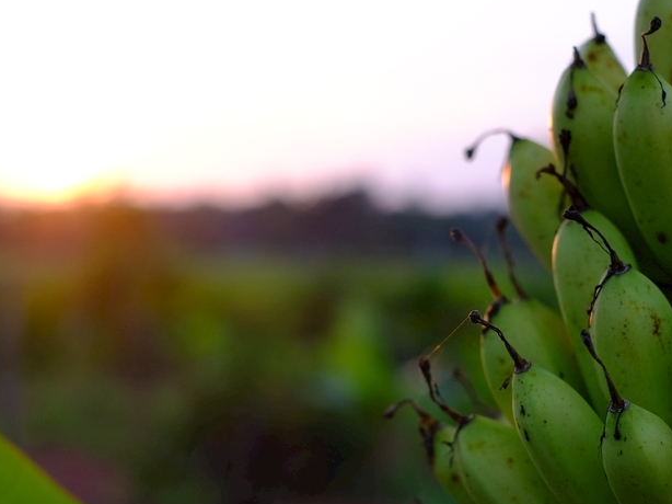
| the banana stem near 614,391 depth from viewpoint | 16.3 in |
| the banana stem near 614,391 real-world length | 1.8 in |
